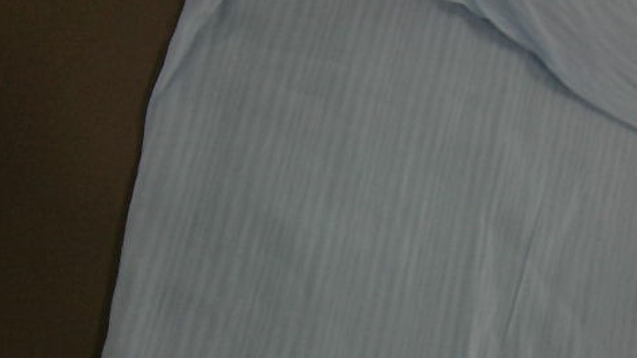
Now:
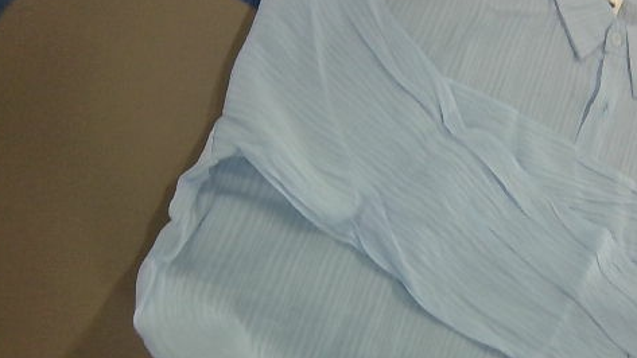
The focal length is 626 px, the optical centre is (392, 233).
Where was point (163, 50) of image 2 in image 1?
out of view
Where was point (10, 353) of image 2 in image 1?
out of view
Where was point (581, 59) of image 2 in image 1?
out of view
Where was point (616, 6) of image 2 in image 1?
out of view
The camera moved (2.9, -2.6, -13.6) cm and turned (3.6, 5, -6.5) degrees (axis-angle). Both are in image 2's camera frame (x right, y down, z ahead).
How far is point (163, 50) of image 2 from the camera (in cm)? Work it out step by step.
Same point in image 1: out of view, so can't triangulate
Estimated depth ≈ 39.5 cm
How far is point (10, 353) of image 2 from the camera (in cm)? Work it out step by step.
Same point in image 1: out of view, so can't triangulate
Estimated depth ≈ 33.9 cm
